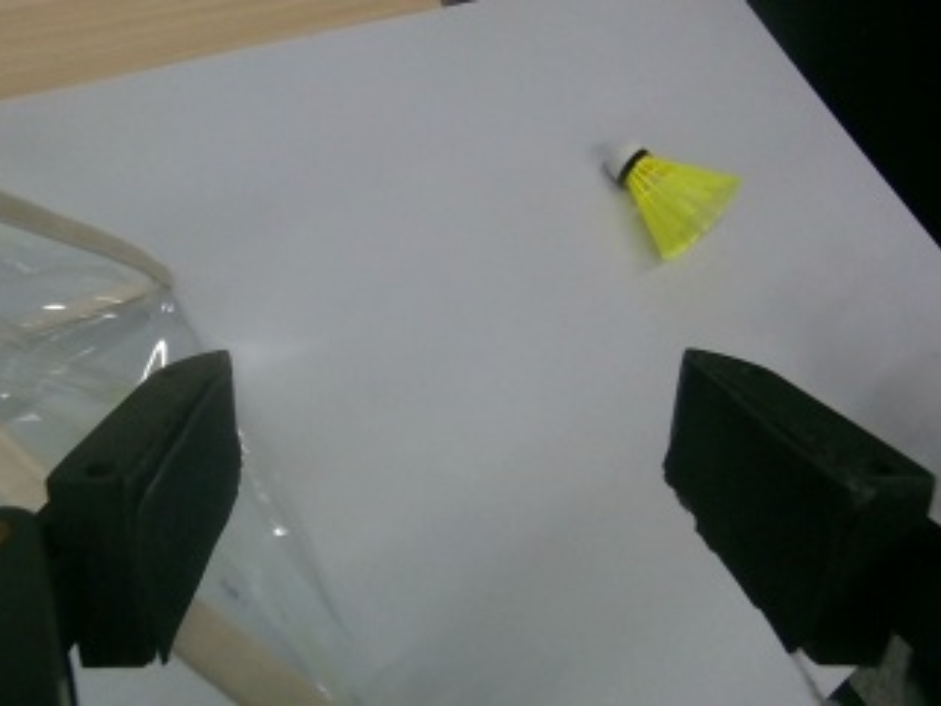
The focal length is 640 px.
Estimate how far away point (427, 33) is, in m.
0.445
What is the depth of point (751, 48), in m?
0.535
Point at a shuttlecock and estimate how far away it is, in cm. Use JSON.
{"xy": [683, 192], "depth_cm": 39.6}
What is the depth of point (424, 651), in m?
0.305
